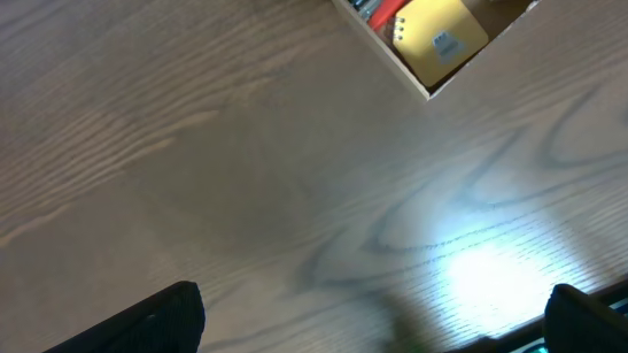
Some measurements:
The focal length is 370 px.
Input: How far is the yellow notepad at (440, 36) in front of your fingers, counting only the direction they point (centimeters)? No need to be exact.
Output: 32 centimeters
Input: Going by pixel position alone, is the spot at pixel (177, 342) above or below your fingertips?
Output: Below
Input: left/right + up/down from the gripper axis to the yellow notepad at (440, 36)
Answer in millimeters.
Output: Right by 70 millimeters, up by 29 millimeters
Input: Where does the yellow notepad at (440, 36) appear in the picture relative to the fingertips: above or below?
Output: Above
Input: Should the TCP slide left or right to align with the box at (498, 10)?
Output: Right
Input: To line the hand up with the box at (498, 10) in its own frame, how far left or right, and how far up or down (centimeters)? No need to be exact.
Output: Right by 13 centimeters, up by 5 centimeters
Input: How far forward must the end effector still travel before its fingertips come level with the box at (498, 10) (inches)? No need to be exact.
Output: 13 inches
